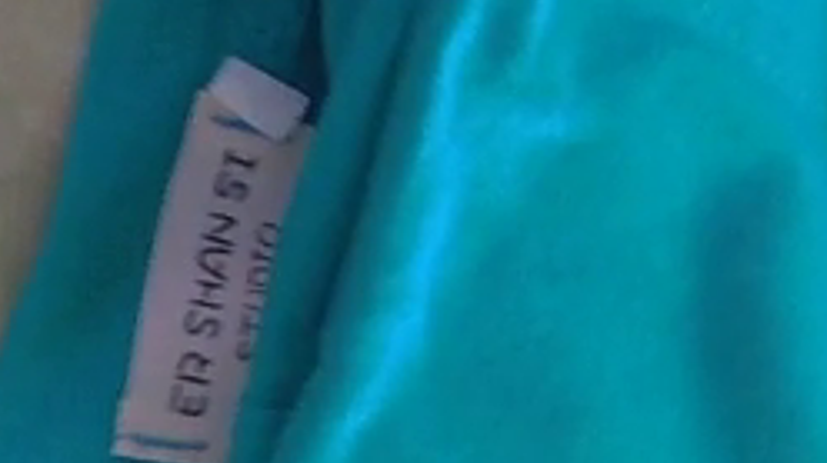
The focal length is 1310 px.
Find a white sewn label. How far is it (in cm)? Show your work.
Pixel: (211, 268)
Edge pixels: (163, 460), (260, 72)
Size in the image = √((260 - 163)² + (460 - 72)²) = 400 px
Real size ≈ 4.2 cm
Distance = focal length · real size / size in the image = 1310 · 4.2 / 400 = 13.8 cm
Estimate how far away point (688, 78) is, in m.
0.142
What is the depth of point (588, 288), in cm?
13.8
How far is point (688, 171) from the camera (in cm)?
14.2
